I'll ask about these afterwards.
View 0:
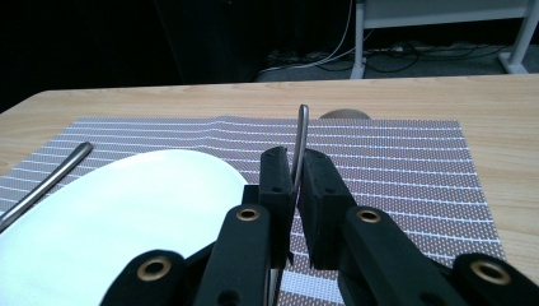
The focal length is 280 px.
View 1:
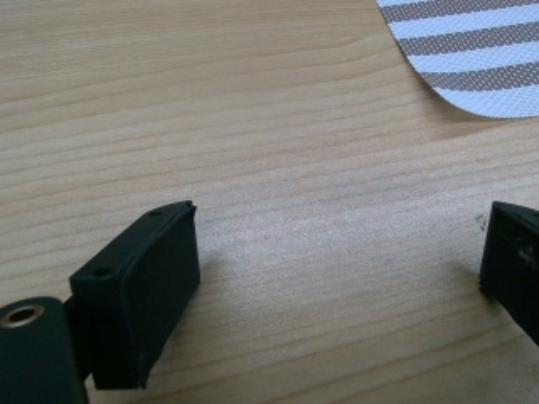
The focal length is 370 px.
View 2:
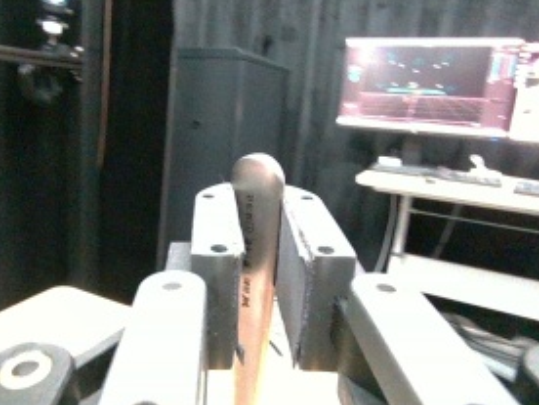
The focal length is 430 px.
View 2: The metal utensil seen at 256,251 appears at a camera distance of 0.107 m.
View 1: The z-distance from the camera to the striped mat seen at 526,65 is 0.132 m.
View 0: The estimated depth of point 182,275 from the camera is 0.056 m.
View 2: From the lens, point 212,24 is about 2.226 m away.
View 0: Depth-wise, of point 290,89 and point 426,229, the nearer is point 426,229.
